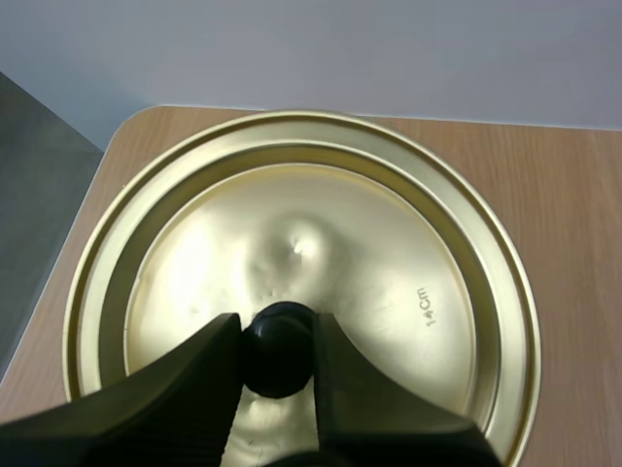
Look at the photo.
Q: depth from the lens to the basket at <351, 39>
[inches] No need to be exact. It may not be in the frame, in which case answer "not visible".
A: not visible
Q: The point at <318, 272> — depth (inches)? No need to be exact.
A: 6 inches
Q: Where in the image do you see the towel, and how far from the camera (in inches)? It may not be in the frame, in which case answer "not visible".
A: not visible
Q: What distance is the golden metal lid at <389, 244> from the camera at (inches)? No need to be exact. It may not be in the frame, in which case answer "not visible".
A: 6 inches
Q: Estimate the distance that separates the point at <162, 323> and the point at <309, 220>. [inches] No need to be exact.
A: 3 inches
